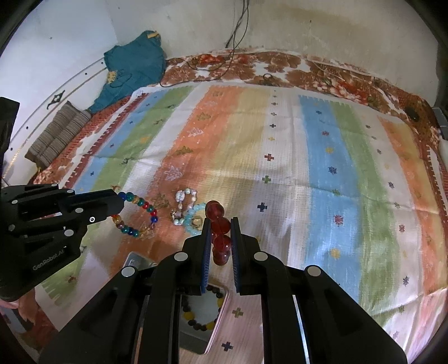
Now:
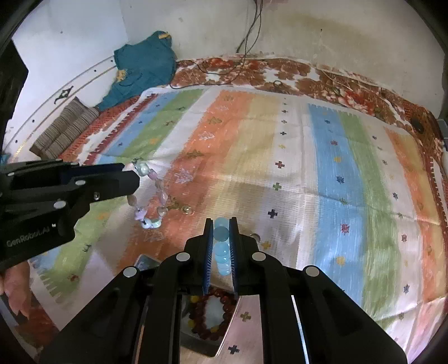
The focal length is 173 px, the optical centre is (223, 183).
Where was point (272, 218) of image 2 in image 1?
[262, 212]
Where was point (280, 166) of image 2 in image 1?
[269, 159]
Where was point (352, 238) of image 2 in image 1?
[347, 230]
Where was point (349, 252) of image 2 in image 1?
[344, 244]
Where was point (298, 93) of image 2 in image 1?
[289, 85]
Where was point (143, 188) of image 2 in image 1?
[134, 187]
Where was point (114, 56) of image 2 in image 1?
[105, 58]
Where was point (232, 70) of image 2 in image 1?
[221, 65]
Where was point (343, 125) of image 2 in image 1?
[335, 115]
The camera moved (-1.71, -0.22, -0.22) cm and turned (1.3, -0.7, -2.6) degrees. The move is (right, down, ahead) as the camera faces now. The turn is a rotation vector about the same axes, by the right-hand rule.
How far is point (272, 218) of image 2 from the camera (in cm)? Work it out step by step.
Match in image 1: (262, 212)
Lens distortion: small
Without the rotation = (262, 212) rotated by (-1.3, 0.7, 2.6) degrees = (263, 218)
Shift in x = 263 - 272 = -9 px, too small to triangulate
Depth by eye ≈ 27.8 cm
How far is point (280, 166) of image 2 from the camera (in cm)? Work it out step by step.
Match in image 1: (269, 159)
Lens distortion: small
Without the rotation = (269, 159) rotated by (-1.3, 0.7, 2.6) degrees = (272, 165)
Shift in x = 272 - 280 = -8 px, too small to triangulate
Depth by eye ≈ 34.1 cm
